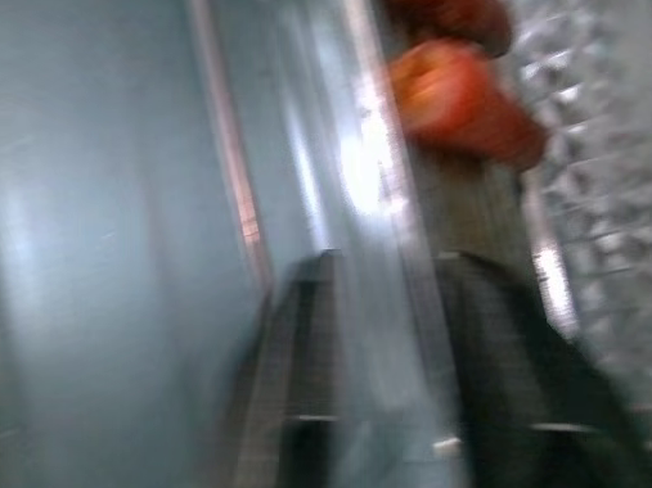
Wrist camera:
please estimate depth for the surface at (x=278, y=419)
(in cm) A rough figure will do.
6

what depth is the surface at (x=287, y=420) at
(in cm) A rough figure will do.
6

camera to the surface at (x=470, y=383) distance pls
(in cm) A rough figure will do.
7

